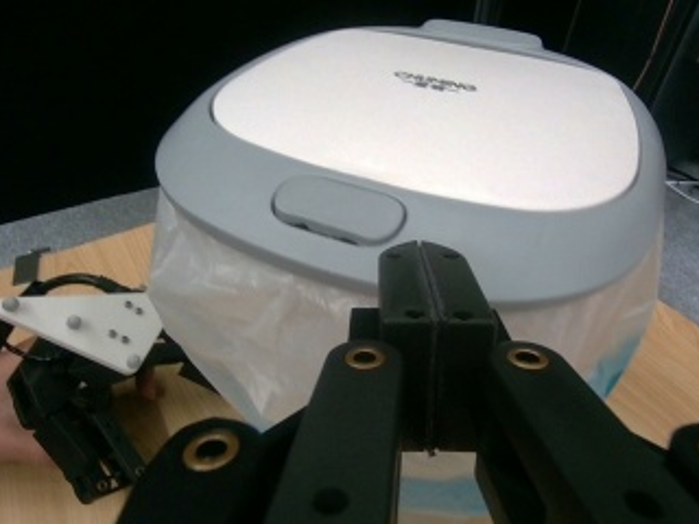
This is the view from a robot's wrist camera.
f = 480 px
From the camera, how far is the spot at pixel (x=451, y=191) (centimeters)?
~14.7 cm
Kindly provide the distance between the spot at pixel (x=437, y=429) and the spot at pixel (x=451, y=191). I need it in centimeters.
~8.5 cm
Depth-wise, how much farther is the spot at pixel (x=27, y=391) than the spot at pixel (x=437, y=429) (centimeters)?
~18.8 cm
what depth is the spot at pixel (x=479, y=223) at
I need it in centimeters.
~13.7 cm
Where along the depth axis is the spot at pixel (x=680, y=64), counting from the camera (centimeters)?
~127.8 cm
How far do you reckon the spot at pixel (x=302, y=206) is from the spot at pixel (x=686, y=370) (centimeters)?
~41.3 cm
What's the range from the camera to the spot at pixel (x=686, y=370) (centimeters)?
~39.7 cm
